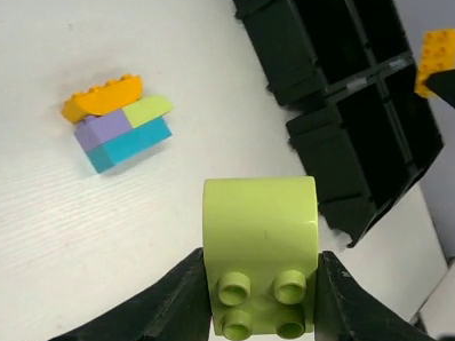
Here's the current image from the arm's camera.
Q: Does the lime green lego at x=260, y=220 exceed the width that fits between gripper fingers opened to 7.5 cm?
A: No
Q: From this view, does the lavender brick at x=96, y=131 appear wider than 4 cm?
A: No
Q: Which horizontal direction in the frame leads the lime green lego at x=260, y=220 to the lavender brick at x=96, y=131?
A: Left
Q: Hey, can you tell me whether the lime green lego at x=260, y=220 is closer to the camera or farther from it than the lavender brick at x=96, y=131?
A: Closer
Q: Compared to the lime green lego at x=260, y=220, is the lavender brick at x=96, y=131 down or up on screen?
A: Up
